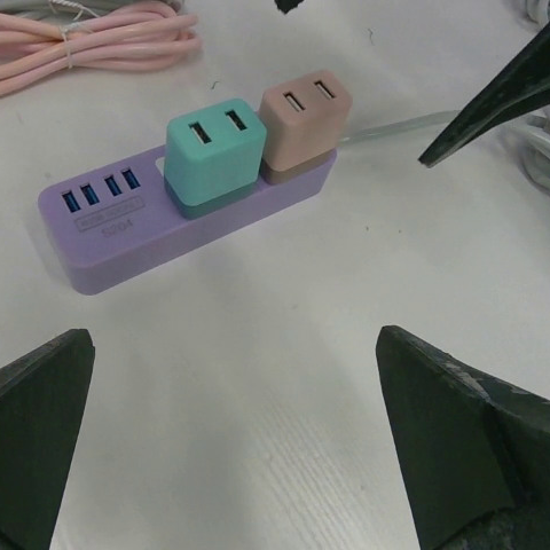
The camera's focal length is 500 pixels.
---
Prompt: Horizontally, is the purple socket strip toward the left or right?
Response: Left

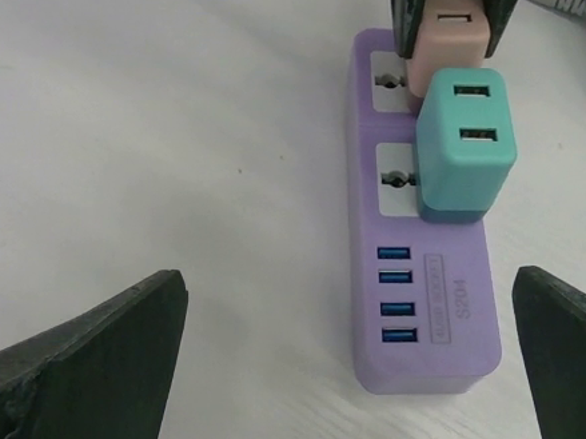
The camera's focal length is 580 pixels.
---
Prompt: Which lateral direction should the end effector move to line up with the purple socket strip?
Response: Right

